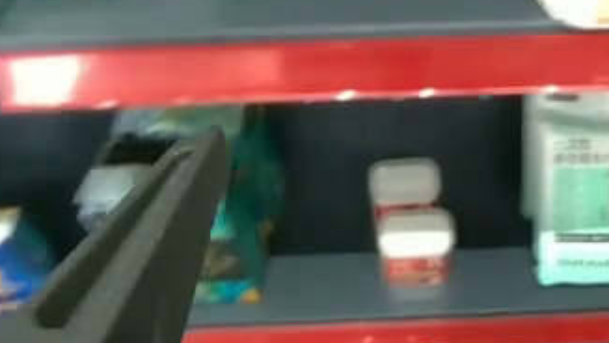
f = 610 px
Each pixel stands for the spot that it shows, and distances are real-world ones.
[request] Length of the straight line joining pixel (334,179) and pixel (596,342)?
[reply] 38.8 centimeters
[request] the depth at pixel (306,315)?
[reply] 69.4 centimeters
[request] pixel (596,342) or pixel (97,86) nearer to camera
[reply] Pixel (97,86)
[request] For this photo, is pixel (243,215) or pixel (334,179) closer to the camera?
[reply] Pixel (243,215)
